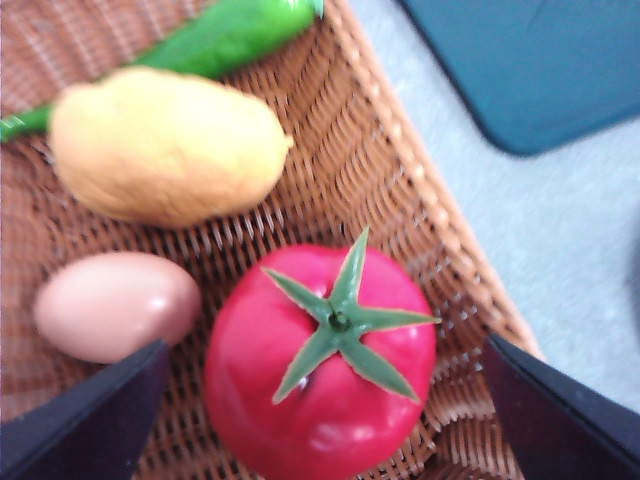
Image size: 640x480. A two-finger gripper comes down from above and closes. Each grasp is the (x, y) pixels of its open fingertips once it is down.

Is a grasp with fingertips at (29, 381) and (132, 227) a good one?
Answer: No

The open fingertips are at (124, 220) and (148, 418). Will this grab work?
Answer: No

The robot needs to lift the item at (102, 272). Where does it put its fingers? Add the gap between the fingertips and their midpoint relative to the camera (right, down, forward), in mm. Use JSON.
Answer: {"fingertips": [[100, 251], [179, 376]], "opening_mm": 67, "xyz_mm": [-82, 31, 197]}

